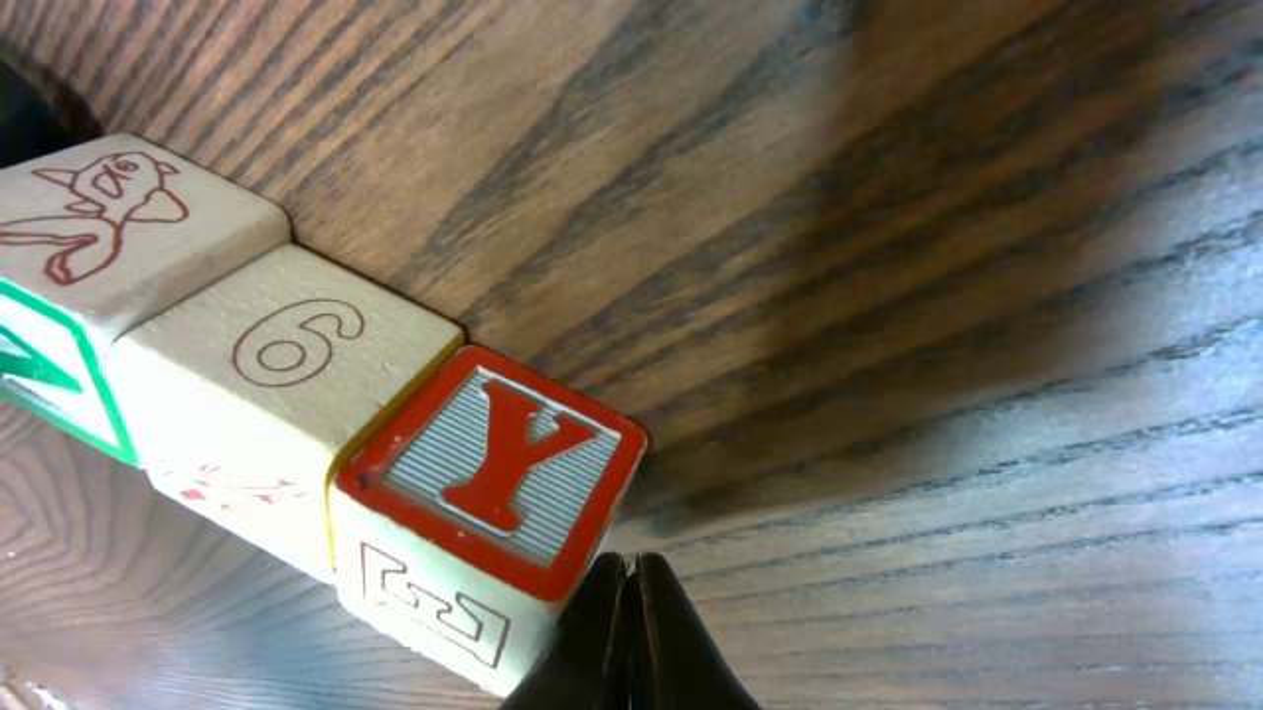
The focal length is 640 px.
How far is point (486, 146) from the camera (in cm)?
7.4
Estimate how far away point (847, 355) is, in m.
0.071
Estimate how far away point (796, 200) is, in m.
0.064
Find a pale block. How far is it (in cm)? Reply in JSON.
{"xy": [265, 373], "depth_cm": 7.8}
